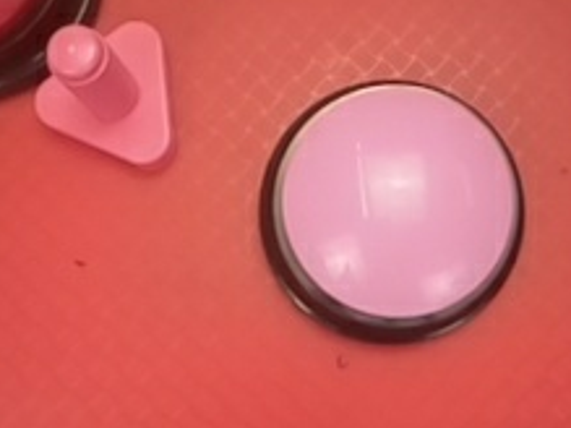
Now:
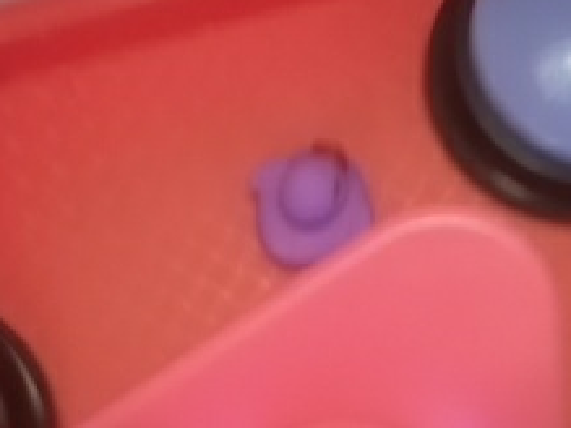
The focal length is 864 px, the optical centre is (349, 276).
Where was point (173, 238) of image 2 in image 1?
out of view
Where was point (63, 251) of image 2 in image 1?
out of view
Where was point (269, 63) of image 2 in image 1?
out of view
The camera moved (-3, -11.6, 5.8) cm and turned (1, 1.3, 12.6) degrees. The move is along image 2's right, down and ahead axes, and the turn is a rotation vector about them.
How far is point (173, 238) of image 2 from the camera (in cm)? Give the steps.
Match in image 1: out of view, so can't triangulate
Depth by eye ≈ 24.8 cm
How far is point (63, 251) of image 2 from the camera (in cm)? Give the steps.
Match in image 1: out of view, so can't triangulate
Depth by eye ≈ 24.6 cm
